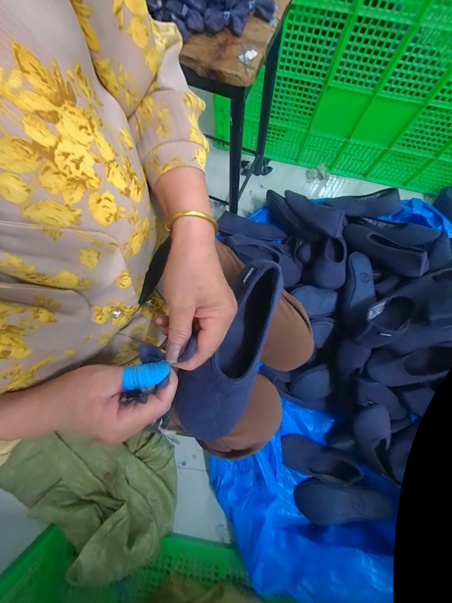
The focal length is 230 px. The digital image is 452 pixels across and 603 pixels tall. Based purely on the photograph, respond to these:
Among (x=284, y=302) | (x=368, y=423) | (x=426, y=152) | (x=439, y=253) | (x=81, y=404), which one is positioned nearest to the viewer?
(x=81, y=404)

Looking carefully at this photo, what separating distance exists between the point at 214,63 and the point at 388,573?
1210mm

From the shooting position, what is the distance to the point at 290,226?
2.580 feet

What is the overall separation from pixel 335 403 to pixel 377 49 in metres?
1.00

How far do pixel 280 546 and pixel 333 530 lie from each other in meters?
0.16

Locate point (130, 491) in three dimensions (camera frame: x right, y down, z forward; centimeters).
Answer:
(-28.9, 57.7, 68.5)

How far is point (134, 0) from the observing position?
17.1 centimetres

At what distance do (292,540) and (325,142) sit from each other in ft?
4.30

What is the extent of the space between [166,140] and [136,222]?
0.324ft

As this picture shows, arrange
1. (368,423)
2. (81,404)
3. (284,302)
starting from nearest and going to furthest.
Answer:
(81,404) < (284,302) < (368,423)

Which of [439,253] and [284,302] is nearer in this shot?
[284,302]

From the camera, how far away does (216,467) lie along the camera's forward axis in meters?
0.70

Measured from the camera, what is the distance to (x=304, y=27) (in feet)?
1.86

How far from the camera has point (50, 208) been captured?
140 mm

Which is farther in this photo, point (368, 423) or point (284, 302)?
point (368, 423)

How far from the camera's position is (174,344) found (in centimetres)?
21.9

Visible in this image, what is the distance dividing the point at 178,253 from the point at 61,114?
4.35 inches

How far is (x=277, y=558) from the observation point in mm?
642

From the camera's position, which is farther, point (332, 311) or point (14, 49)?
point (332, 311)

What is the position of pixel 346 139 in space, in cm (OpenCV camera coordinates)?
(42.5, -57.2, 79.8)

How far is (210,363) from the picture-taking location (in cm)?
28.8

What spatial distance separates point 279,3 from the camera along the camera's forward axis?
0.42 m

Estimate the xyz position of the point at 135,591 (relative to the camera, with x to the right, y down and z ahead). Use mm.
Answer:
(-263, 844, 656)
